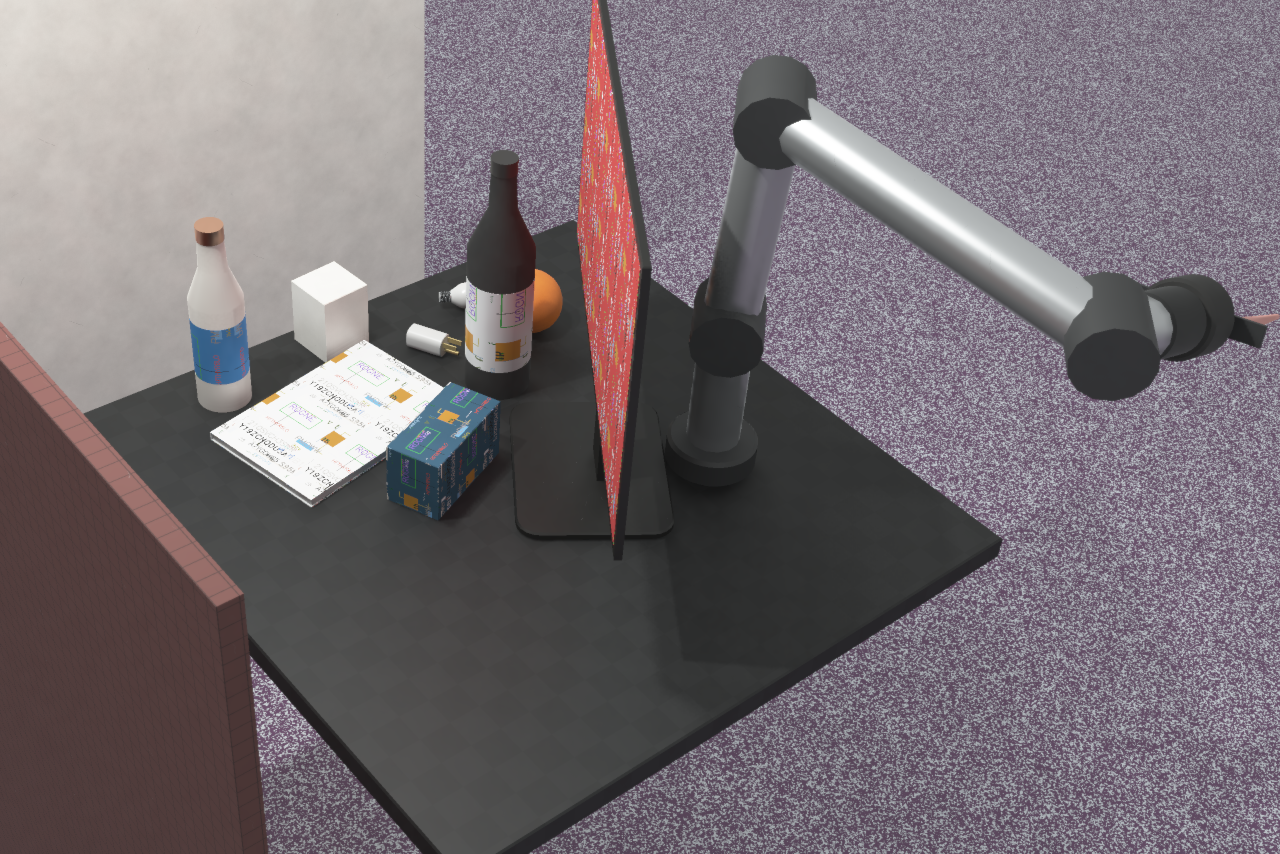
1. Estimate how far the box at <443, 450> lies from the charger at <431, 340> in the physical scene. I need it in metres. No need to be exact. Tell me briefly.
Best guess: 0.3 m.
2. What's the distance to the charger at <431, 340> from the camera position (metres)? No need to be exact. Answer in a sentence.
It's about 2.0 m away.
3. Length of the straight line joining the point at <721, 201> and the bottle at <218, 324> (metres)? No need to be exact. Tell me briefly.
Just about 2.2 m.
4. i need the depth for the book at <329, 422>
I need it in metres. No need to be exact. Answer in a sentence.
It's about 1.9 m away.
5. Tell me which of the point at <899, 425> and the box at <443, 450> sits nearer to the lens. Answer in a sentence.
The box at <443, 450> is in front.
6. How much distance separates the camera from the bottle at <218, 324> (metres)? No need to be exact. Answer in a sentence.
The bottle at <218, 324> sits about 1.9 m away.
7. The book at <329, 422> is how far from the point at <899, 425> (metres)? No need to be exact. Tell me briefly.
~1.7 m
8. Based on this photo, what's the distance between the point at <73, 623> and the point at <1113, 347> (metres)? No need to be exact. Tell me briefly.
About 0.9 m apart.
